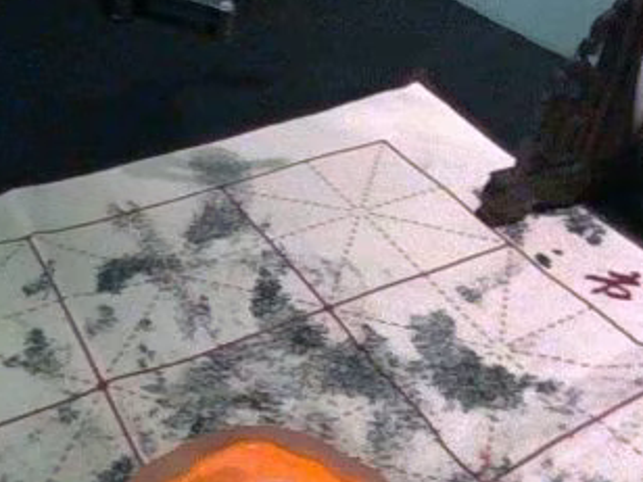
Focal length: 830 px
<question>Depth of the spot at <458, 63> from the viewer? I need it in mm.</question>
<answer>526 mm</answer>
<question>which one closer to camera, the spot at <548, 412> or the spot at <420, 113>?</question>
<answer>the spot at <548, 412></answer>
<question>farther from camera: the spot at <441, 111> or the spot at <406, 470>?</question>
<answer>the spot at <441, 111></answer>
<question>What's the as-the-crow-flies distance from the spot at <312, 49> to the spot at <548, 412>? I need it in mm.</question>
<answer>307 mm</answer>
<question>What's the range from the camera to the spot at <312, 49>? I need it in mm.</question>
<answer>533 mm</answer>
<question>How far does the spot at <416, 366> lie from the point of view of this shot? I need it in mm.</question>
<answer>320 mm</answer>
<question>The spot at <441, 111> is how far from the spot at <420, 113>? I need it in mm.</question>
<answer>12 mm</answer>
